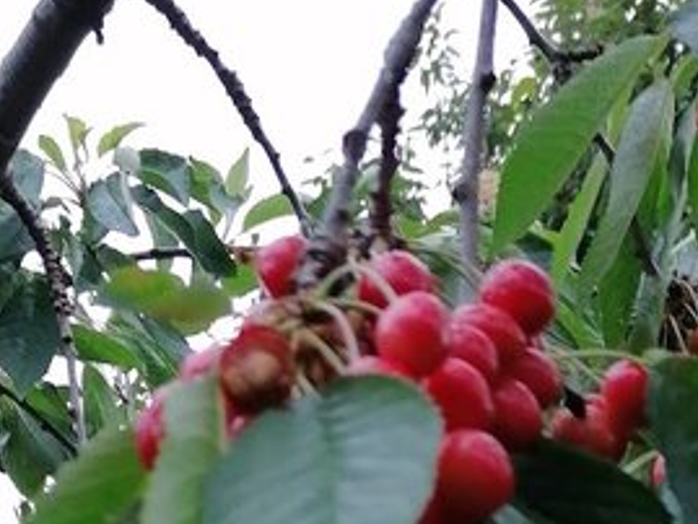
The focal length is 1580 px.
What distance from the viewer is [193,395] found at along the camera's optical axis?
0.42 metres

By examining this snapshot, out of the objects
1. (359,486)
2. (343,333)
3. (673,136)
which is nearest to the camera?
(359,486)

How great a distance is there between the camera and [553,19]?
511 cm

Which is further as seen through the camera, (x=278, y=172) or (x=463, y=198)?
(x=278, y=172)

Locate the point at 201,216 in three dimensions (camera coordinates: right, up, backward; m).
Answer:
(-0.19, 0.06, -2.00)

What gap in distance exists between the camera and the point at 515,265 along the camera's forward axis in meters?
0.54

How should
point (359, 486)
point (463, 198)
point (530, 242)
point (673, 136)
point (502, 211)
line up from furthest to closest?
point (530, 242), point (673, 136), point (502, 211), point (463, 198), point (359, 486)

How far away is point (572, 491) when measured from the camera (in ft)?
1.59

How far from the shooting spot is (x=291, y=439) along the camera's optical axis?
0.41 meters

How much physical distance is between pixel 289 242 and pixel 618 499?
139mm

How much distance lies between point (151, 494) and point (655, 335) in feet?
1.76

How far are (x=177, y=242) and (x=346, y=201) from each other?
61.5 inches

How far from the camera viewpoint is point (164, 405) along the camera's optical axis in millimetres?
433

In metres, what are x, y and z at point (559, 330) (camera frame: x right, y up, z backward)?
(0.13, -0.04, -0.98)

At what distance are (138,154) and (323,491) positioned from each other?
5.75ft

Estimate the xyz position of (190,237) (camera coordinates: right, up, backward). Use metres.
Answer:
(-0.20, 0.03, -1.96)

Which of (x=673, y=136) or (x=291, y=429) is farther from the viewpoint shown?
(x=673, y=136)

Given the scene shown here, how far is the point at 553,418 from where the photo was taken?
555 millimetres

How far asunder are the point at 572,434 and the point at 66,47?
4.26 feet

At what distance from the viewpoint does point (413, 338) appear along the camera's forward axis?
17.8 inches

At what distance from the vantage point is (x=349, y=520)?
367mm

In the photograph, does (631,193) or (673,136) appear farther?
(673,136)

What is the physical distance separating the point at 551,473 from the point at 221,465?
0.42 ft
